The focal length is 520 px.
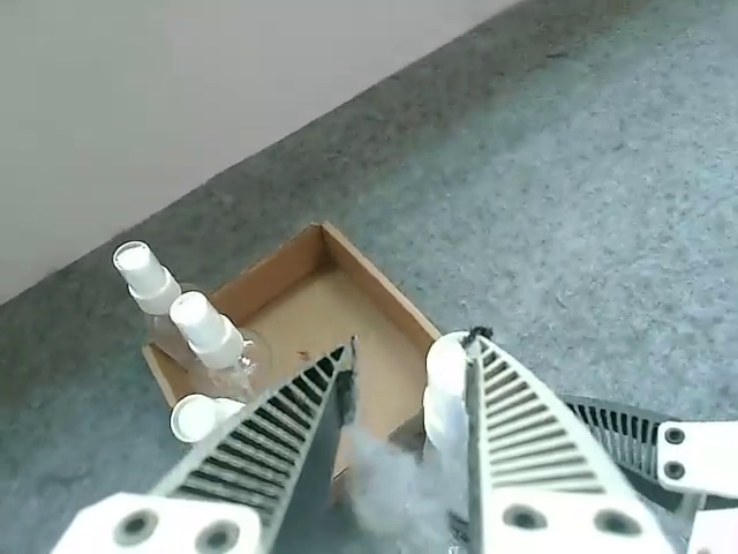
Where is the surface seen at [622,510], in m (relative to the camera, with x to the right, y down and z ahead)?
(0.036, 0.034, 0.075)

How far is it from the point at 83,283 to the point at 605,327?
0.413 metres

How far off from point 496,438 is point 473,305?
0.913ft

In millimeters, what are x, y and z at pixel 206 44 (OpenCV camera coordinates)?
(-127, -182, 412)

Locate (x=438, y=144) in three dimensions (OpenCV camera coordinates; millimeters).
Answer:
(63, -117, 466)

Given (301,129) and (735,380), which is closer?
(735,380)

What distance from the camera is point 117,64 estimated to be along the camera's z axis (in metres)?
0.385

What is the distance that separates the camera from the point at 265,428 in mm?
101

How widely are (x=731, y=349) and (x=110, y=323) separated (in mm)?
440

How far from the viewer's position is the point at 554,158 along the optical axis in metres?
0.432

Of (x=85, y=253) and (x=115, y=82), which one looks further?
(x=85, y=253)

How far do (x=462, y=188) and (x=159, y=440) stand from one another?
297 millimetres

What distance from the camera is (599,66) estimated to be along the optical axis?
1.599ft

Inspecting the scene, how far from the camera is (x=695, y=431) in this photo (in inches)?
6.03

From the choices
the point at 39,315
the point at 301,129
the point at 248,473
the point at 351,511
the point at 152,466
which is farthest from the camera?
the point at 301,129

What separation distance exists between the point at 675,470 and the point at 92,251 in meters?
0.466

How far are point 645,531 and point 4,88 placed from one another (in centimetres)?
43.3

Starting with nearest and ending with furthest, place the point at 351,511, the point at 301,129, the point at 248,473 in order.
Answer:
the point at 248,473 < the point at 351,511 < the point at 301,129

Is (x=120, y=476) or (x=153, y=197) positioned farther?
(x=153, y=197)

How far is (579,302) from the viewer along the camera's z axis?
35.5cm

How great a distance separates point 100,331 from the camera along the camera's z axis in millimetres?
414

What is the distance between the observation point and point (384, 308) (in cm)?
36.8

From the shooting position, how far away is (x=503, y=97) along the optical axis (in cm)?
48.7
